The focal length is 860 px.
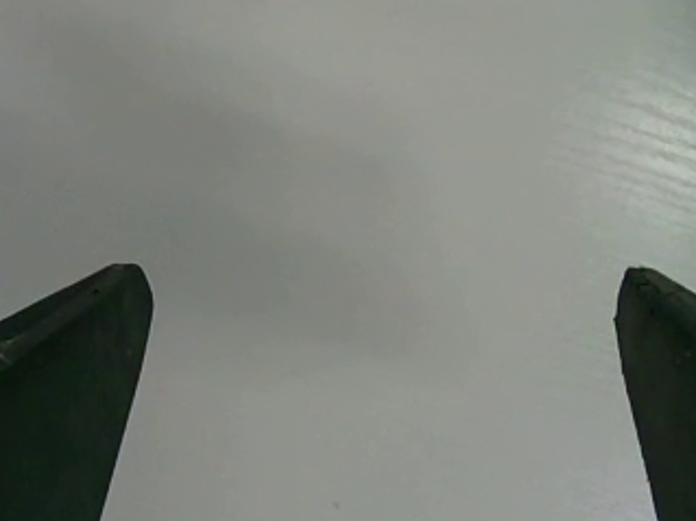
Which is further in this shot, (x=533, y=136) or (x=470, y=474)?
(x=470, y=474)

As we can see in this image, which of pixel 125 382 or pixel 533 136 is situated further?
pixel 533 136

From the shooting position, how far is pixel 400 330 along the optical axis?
0.954 ft

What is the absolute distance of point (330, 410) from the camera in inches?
11.74

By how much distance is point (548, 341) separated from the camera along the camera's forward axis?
0.285 metres

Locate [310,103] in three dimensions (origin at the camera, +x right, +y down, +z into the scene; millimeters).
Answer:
(-12, -52, 282)

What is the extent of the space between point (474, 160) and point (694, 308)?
0.552ft

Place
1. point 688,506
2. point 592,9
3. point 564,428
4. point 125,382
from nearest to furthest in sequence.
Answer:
point 688,506 < point 125,382 < point 592,9 < point 564,428

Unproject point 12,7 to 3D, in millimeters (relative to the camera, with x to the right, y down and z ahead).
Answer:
(-114, -86, 292)

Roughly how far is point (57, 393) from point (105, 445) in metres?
0.021

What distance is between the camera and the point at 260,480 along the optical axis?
305mm

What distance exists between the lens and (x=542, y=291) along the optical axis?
0.283 m

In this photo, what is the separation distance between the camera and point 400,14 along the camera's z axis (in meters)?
0.274

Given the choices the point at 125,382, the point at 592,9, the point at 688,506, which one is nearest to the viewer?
the point at 688,506

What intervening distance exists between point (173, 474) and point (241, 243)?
0.085 metres

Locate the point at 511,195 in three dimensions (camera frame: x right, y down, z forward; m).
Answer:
(0.054, -0.022, 0.279)

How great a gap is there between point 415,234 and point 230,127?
72 millimetres

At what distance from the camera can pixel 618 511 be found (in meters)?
0.292

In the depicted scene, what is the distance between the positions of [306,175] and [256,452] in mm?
98

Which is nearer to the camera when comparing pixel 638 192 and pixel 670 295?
pixel 670 295

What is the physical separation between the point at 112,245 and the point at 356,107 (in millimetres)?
96

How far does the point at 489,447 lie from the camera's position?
294 mm

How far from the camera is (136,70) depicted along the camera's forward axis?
28.9 centimetres
